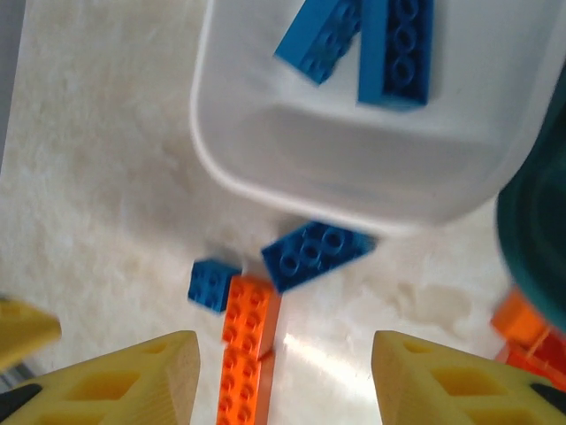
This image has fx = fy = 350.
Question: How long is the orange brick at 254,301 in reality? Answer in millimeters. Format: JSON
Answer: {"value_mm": 50}

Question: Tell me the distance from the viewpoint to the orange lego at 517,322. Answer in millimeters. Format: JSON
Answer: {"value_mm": 160}

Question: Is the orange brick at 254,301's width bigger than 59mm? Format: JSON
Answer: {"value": false}

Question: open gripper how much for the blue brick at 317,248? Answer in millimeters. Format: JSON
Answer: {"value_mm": 31}

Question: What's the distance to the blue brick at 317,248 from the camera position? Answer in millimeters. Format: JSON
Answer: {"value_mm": 206}

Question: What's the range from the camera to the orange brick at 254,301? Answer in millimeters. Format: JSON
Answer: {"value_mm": 230}

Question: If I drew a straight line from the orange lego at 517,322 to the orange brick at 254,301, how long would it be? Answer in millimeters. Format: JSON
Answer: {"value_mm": 146}

